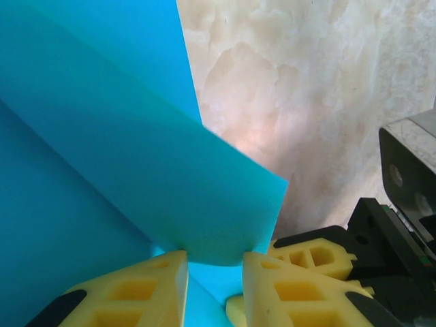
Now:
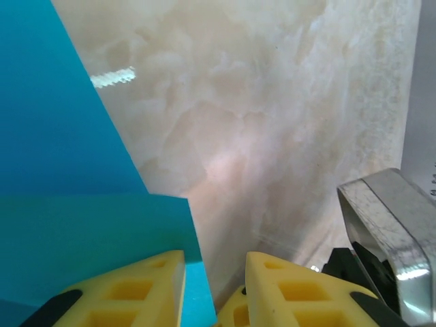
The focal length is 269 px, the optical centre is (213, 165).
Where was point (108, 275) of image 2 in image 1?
on the gripper
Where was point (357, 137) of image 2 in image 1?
[384, 115]
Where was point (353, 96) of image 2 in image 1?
[382, 69]
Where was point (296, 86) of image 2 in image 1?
[328, 46]
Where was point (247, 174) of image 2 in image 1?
[279, 128]
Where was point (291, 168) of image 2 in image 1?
[320, 132]
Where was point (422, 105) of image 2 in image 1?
out of view
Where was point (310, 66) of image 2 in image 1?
[343, 29]
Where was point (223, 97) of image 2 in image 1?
[261, 42]
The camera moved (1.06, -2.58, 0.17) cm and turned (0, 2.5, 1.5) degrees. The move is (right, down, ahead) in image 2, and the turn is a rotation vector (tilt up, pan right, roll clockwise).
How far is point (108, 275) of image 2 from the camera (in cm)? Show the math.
In image 1: it moves with the camera, so can't triangulate
Estimated depth ≈ 7.1 cm
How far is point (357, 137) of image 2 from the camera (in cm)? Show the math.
In image 1: (384, 115)
Lens distortion: small
Without the rotation = (384, 115) rotated by (0, -2.5, -1.5) degrees = (367, 112)
Shift in y = 112 - 137 = -25 px
Pixels from centre = 112 - 165 = -53 px
Depth = (focal length × move down - pixels from centre × move ahead) / shift = (269 × (-2.58) - (-53) × 0.17) / (-25) = (-694.02 - (-9.01)) / (-25) = -685.01 / (-25) = 27.4 cm
